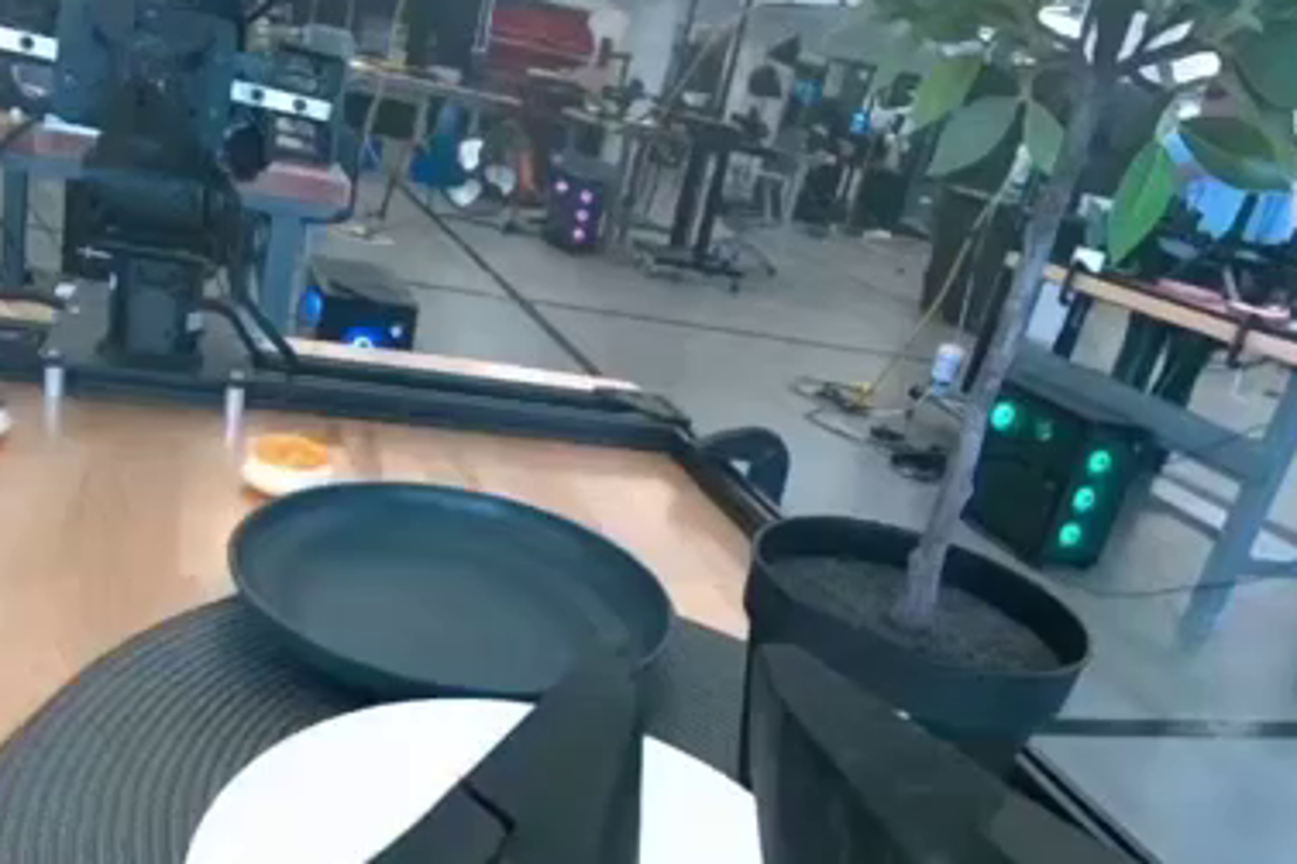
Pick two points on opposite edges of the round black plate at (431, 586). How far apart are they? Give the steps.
Real size ~ 19.3 cm
Edges: (234, 584), (664, 596)
Size in the image = sqrt((664 - 234)**2 + (596 - 584)**2) = 430 px
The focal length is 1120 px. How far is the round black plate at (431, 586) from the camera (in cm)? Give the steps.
Distance from the camera = focal length * real size / size in the image = 1120 * 19.3 / 430 = 50.3 cm
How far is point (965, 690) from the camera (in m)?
0.35
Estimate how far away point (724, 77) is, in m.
4.22
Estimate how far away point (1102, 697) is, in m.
2.67
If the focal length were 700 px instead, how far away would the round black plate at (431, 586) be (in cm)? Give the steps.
Distance from the camera = focal length * real size / size in the image = 700 * 19.3 / 430 = 31.4 cm
